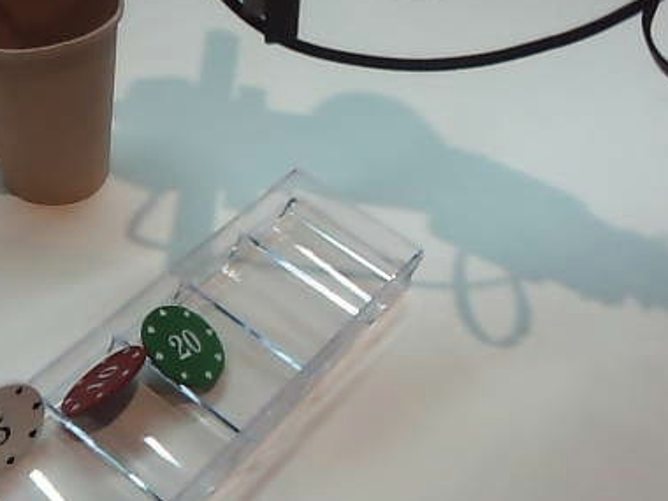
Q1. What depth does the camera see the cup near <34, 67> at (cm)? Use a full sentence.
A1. The depth of the cup near <34, 67> is 30.9 centimetres.

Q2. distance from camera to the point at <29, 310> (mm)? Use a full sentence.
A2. Relative to the camera, the point at <29, 310> sits at a depth of 336 millimetres.

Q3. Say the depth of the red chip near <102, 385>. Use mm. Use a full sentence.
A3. The red chip near <102, 385> lies at roughly 289 millimetres from the camera.

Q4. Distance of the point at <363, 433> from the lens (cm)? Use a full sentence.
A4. From the lens, the point at <363, 433> is about 32.5 centimetres away.

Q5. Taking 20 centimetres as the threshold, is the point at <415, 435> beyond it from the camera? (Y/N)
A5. Y.

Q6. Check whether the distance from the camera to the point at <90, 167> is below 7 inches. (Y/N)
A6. N.

